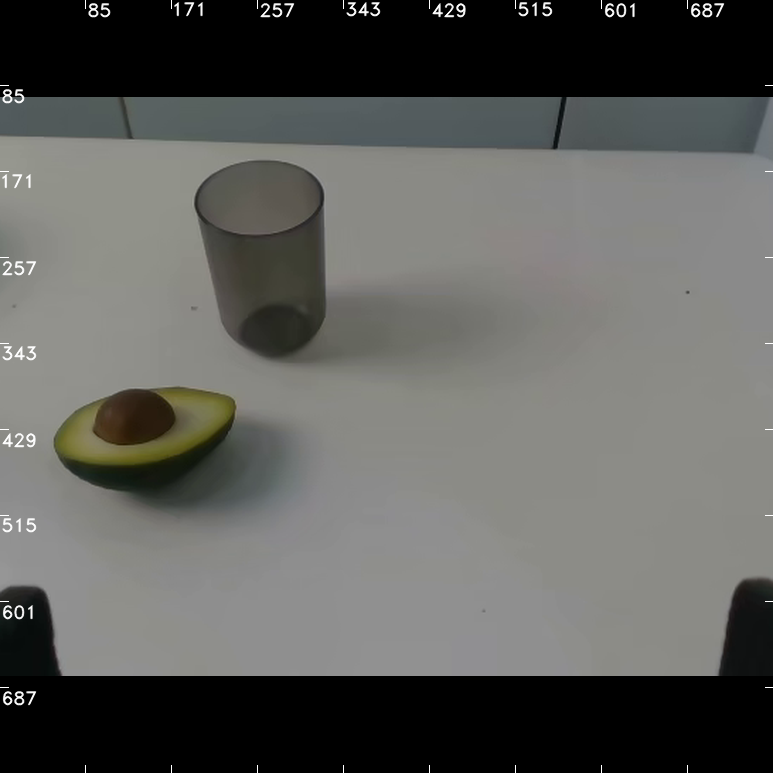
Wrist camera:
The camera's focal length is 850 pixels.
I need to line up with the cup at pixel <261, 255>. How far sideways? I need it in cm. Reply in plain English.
It's 5.4 cm left.
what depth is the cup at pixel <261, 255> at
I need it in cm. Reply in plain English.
Maybe 44.3 cm.
